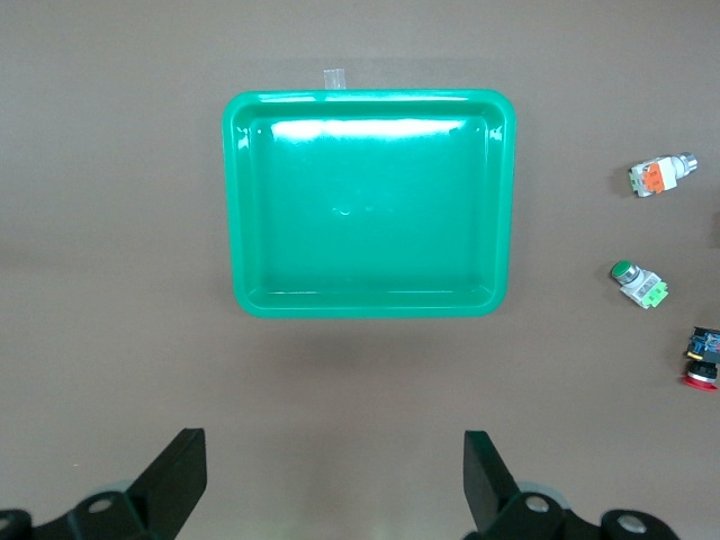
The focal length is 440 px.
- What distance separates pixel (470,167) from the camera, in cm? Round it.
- Around 53 cm.
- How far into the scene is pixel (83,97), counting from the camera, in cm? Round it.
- Around 51 cm.
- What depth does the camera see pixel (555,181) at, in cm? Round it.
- Around 53 cm.
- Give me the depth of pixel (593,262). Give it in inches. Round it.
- Around 22 in.
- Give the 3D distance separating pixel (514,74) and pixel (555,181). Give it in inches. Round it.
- Around 5 in.
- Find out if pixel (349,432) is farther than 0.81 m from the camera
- No.
